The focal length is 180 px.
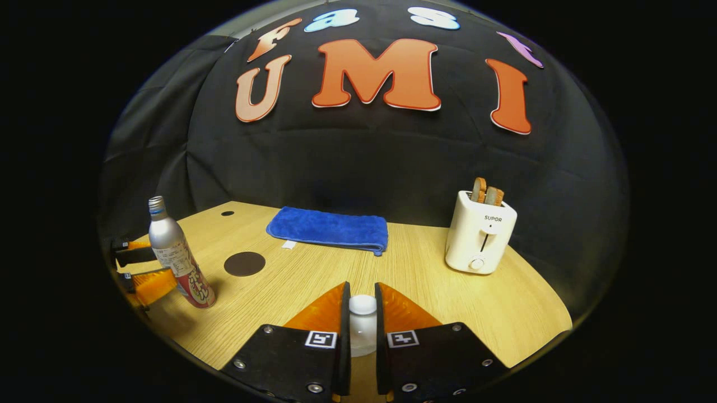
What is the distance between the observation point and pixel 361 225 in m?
0.494

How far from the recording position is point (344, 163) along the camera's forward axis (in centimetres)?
51.9

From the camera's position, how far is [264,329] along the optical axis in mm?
61

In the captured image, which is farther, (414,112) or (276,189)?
(276,189)

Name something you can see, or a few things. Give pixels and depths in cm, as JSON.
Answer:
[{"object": "folded blue towel", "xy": [329, 229], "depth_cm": 46.8}, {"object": "dark round coaster", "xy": [245, 263], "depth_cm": 29.3}, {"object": "lid", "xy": [363, 304], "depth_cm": 10.5}, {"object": "table", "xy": [425, 280], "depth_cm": 29.4}, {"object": "white toaster", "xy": [479, 232], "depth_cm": 27.0}]

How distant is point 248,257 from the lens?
0.317 m

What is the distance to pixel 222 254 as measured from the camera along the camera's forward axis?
30.3cm

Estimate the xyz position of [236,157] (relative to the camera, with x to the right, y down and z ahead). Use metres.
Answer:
(-0.518, -0.233, 0.595)

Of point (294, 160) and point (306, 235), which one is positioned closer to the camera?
point (306, 235)

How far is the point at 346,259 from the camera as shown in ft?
1.188

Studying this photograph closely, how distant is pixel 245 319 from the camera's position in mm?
162

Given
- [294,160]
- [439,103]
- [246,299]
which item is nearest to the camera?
[246,299]

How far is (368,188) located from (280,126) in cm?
38.5

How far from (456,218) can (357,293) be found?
0.893 feet

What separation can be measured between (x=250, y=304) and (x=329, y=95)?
59.8 centimetres

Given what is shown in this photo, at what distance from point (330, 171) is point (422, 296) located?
457 millimetres

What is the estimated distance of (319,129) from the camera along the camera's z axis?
48.7cm

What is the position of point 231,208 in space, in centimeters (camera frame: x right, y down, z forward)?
(-53.3, 0.9, 60.1)
